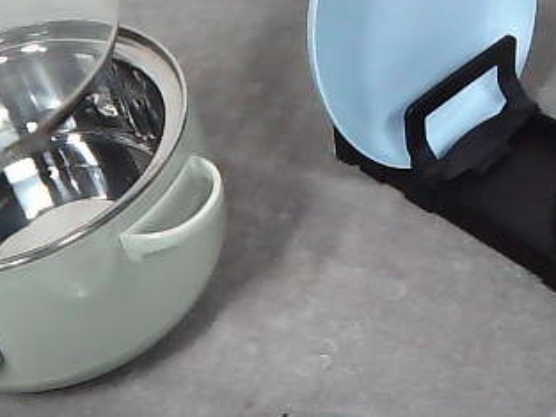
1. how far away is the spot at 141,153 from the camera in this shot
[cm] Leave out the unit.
57.3
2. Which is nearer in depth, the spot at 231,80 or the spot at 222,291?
spot at 222,291
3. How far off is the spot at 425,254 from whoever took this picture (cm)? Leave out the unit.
55.5
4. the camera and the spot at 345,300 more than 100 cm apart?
No.
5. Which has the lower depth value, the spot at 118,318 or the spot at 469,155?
spot at 118,318
